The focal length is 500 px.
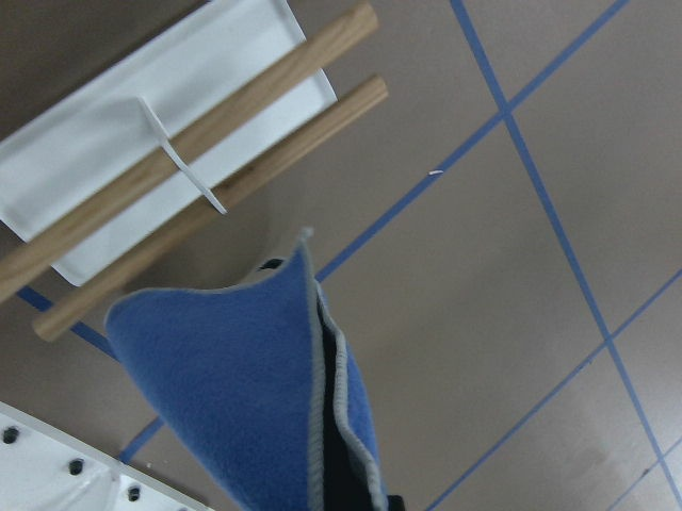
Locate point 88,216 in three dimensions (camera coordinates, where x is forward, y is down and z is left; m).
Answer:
(0.257, -0.022, 0.131)

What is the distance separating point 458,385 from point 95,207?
467 mm

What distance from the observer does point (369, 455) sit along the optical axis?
16.7 centimetres

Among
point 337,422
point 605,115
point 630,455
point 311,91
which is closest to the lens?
point 337,422

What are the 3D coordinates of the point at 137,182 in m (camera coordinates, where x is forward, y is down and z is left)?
(0.258, -0.040, 0.106)

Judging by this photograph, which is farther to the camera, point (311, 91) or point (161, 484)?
point (161, 484)

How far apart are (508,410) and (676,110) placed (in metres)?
0.412

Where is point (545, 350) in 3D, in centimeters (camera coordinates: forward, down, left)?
(63.5, 11.8, -26.1)

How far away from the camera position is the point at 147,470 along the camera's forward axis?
17.75 inches

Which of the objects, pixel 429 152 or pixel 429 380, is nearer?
pixel 429 152

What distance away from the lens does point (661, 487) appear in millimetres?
959

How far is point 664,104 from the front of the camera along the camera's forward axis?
1.791 feet

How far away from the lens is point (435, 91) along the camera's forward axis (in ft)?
1.402

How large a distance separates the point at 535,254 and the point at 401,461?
29.6 centimetres

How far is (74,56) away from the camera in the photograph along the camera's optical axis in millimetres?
314

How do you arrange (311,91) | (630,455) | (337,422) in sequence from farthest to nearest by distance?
(630,455) → (311,91) → (337,422)

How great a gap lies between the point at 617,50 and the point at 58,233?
20.39 inches

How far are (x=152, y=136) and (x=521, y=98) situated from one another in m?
0.331

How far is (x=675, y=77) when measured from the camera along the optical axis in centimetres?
53.5

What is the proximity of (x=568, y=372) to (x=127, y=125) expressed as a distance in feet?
2.026

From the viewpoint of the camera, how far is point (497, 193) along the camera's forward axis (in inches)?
19.71

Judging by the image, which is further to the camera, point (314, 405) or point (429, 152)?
point (429, 152)

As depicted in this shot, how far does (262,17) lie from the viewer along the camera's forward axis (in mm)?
348
